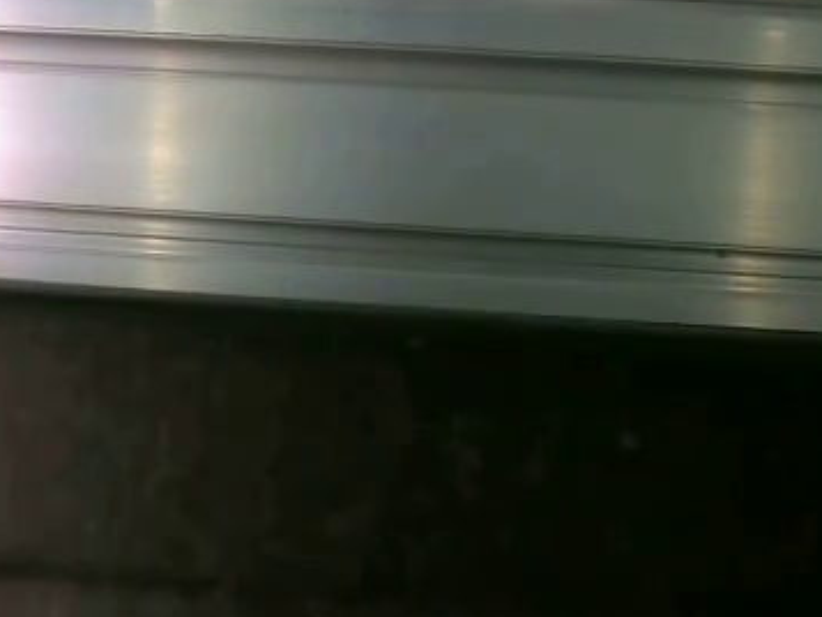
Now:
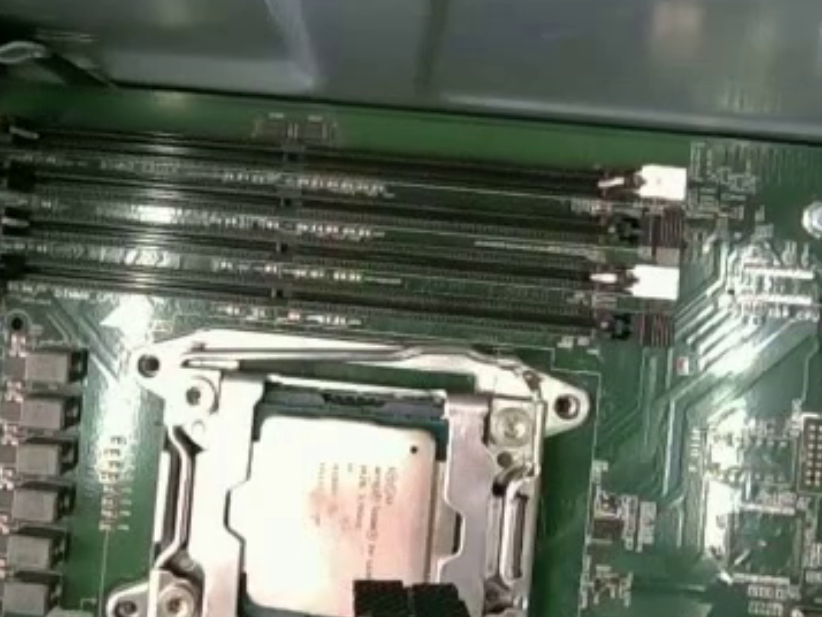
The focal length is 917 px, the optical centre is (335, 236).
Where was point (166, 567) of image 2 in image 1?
out of view
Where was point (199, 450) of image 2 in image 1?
out of view
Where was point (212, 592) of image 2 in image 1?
out of view
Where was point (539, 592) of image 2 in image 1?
out of view
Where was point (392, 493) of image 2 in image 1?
out of view
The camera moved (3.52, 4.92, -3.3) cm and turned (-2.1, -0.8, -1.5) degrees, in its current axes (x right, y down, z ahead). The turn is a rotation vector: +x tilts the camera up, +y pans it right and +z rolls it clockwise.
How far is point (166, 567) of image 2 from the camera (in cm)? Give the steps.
Same point in image 1: out of view, so can't triangulate
Depth by eye ≈ 20.2 cm
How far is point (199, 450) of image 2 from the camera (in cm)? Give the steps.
Same point in image 1: out of view, so can't triangulate
Depth by eye ≈ 20.3 cm
